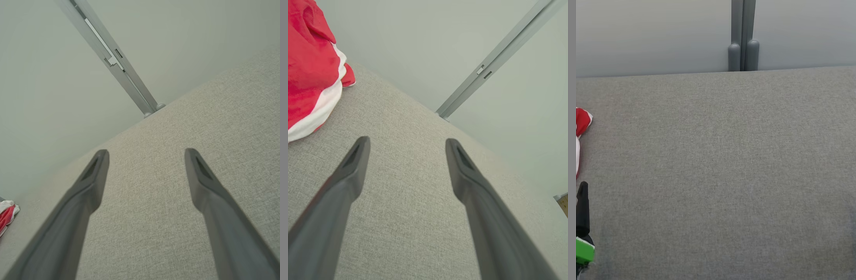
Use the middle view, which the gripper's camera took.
pixel x=359, y=115 distance from lens: 26 cm.
pixel x=401, y=126 distance from lens: 32 cm.
pixel x=418, y=12 distance from lens: 50 cm.
pixel x=426, y=41 distance from lens: 57 cm.
pixel x=467, y=170 distance from lens: 9 cm.
pixel x=322, y=53 distance from lens: 20 cm.
sensor-to-pixel x=442, y=90 distance: 70 cm.
